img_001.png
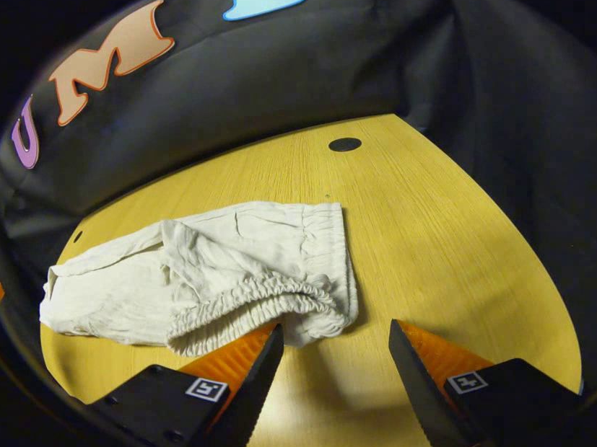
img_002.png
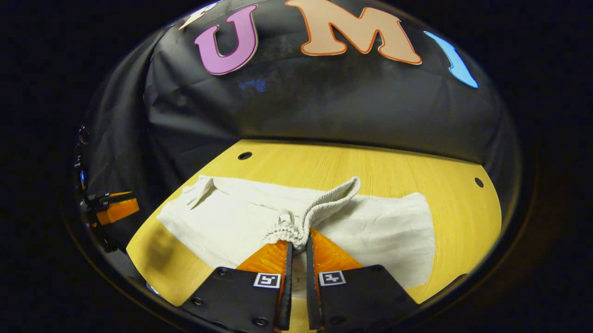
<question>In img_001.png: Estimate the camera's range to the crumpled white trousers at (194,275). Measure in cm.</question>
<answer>Approximately 19.1 cm</answer>
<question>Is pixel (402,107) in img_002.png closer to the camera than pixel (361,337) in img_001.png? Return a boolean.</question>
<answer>False</answer>
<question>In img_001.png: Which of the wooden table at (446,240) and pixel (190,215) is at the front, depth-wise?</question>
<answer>The wooden table at (446,240)</answer>
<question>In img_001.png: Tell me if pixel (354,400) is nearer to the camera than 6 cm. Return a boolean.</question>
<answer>False</answer>
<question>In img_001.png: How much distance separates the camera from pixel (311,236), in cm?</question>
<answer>Approximately 20.5 cm</answer>
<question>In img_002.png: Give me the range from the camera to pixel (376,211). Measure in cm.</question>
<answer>Approximately 19.6 cm</answer>
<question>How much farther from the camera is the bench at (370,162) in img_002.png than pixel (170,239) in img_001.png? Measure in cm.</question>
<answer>17.9 cm</answer>
